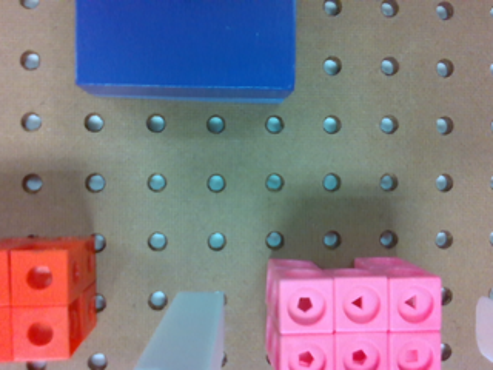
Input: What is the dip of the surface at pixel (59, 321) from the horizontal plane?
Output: Around 3°
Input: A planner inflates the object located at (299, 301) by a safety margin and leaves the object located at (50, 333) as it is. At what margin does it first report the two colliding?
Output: Around 70 millimeters
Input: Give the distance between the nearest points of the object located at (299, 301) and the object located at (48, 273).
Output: Around 70 millimeters
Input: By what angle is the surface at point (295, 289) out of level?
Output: Around 7°
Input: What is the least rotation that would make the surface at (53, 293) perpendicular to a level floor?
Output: Around 89°
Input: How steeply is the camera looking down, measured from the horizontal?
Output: Around 85°
